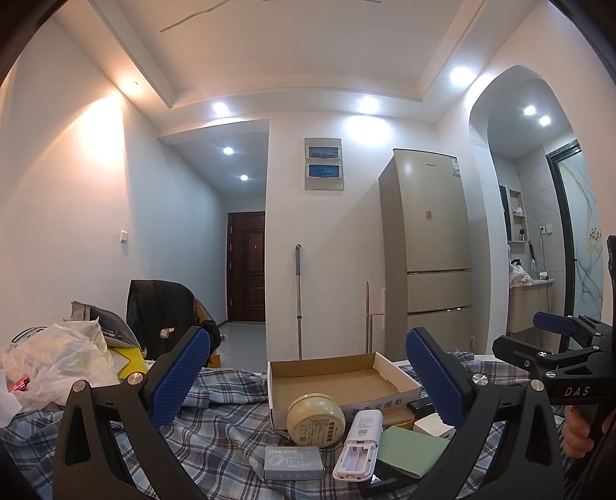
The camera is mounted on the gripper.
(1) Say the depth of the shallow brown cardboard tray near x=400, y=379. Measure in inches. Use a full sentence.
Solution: From the viewpoint of this photo, the shallow brown cardboard tray near x=400, y=379 is 14.6 inches away.
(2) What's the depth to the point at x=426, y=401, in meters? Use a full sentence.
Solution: Relative to the camera, the point at x=426, y=401 sits at a depth of 0.281 meters.
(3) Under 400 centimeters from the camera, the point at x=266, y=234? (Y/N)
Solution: Y
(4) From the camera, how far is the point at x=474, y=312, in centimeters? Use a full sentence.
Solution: Measured from the camera, the point at x=474, y=312 is 156.1 centimeters away.
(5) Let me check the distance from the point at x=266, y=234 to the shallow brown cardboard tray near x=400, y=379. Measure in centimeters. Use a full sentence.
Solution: The shallow brown cardboard tray near x=400, y=379 lies at a distance from the point at x=266, y=234 of about 161.4 centimeters.
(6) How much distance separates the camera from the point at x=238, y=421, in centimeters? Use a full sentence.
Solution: The z-distance from the camera to the point at x=238, y=421 is 29.1 centimeters.
